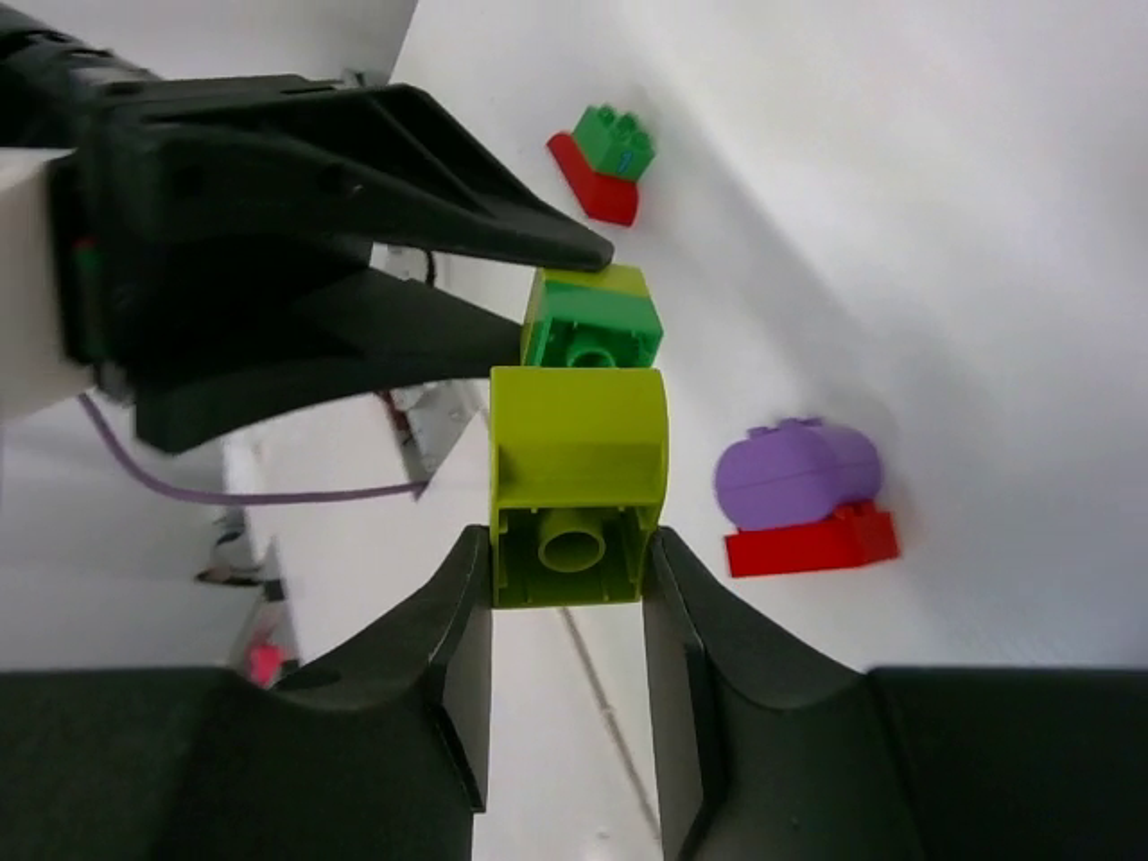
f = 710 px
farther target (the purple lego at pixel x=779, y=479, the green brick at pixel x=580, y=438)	purple lego
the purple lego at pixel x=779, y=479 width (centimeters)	4.3
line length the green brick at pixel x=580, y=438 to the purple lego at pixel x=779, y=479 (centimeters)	17.9
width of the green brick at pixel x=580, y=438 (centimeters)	3.2
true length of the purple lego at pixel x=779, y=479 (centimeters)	6.8
